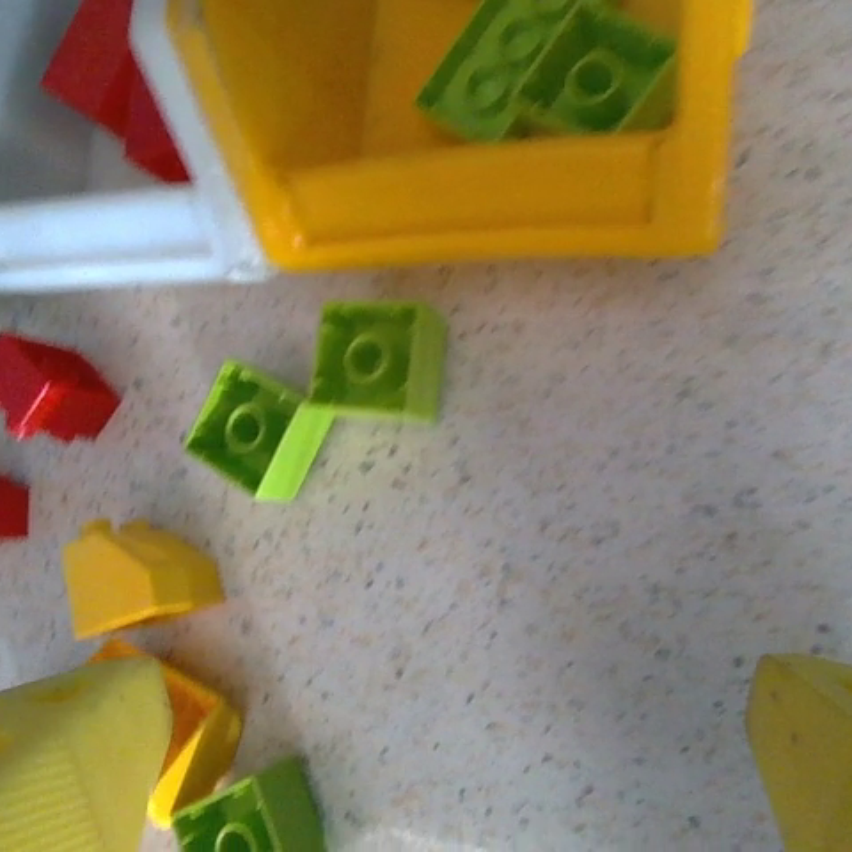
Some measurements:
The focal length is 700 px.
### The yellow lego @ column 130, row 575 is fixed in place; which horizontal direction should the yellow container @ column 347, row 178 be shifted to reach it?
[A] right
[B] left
B

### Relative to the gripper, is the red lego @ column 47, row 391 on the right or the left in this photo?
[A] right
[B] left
B

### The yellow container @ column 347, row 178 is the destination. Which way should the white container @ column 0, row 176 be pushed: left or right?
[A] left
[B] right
B

